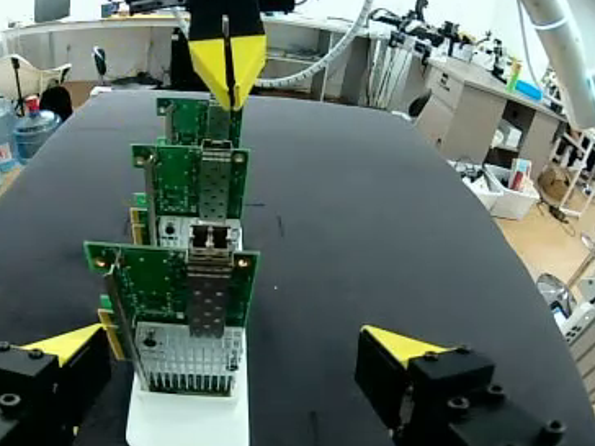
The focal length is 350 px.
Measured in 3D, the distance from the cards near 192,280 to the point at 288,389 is 16.1 centimetres.
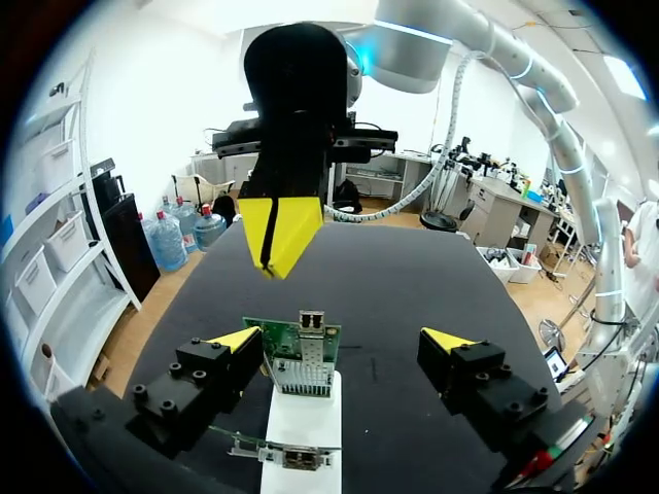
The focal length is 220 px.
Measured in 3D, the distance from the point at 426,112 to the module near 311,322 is 309.3 centimetres.
